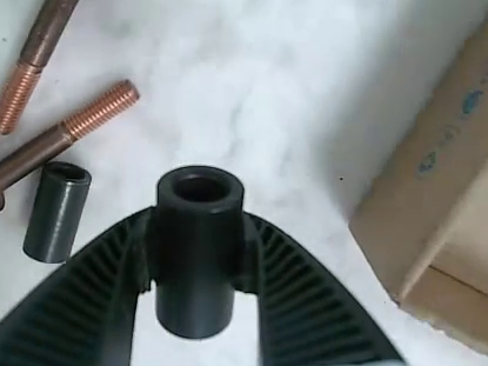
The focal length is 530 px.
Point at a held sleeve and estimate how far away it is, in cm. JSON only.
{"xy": [198, 263], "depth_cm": 11.9}
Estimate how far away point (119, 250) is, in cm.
11.6
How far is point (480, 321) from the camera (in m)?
0.180
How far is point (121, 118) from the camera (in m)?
0.192
